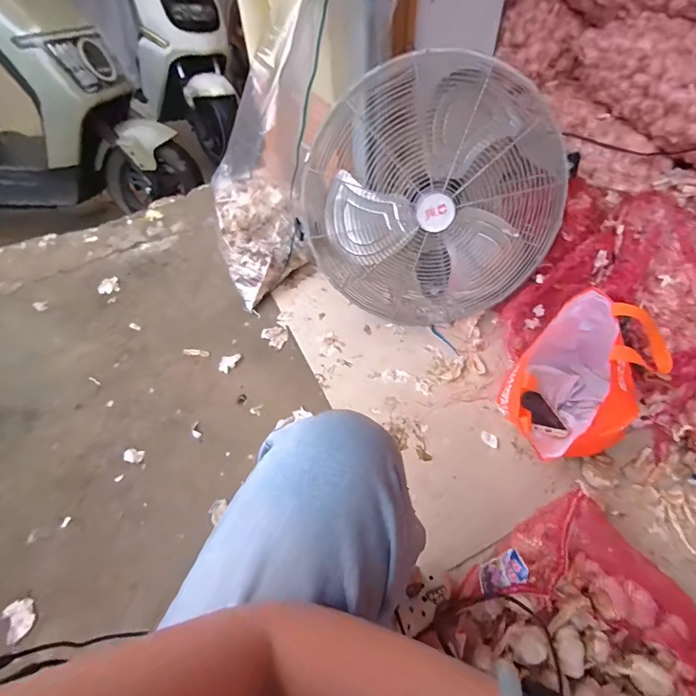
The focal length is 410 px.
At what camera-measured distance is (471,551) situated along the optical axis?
2.303ft

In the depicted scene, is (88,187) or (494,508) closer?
(494,508)

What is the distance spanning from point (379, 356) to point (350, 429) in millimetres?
635

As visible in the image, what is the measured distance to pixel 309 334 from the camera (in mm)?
1019

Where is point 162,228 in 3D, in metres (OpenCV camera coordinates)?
(-0.591, -0.381, 1.295)

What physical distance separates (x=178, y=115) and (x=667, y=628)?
7.659 ft

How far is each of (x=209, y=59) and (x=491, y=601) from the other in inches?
87.97

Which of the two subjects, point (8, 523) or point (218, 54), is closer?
point (8, 523)

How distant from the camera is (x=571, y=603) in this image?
1.939 ft

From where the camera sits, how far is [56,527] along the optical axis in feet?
2.559

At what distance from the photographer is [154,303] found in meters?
1.116

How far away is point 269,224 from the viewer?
1080 mm

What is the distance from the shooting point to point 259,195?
1.087m

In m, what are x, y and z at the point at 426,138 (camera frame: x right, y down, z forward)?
(0.155, -0.413, 0.801)

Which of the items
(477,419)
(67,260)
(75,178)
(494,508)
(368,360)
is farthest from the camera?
(75,178)

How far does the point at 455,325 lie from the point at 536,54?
73.2 centimetres

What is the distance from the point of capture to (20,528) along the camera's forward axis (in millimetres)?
784

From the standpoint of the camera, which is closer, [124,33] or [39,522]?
[39,522]

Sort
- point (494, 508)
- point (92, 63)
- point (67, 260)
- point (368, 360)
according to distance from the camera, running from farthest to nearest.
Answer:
point (92, 63) > point (67, 260) > point (368, 360) > point (494, 508)

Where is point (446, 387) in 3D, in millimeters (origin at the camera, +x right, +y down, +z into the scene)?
(218, 88, 900)

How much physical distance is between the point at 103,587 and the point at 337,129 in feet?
3.219

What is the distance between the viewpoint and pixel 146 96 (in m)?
1.877

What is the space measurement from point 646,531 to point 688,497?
0.338ft
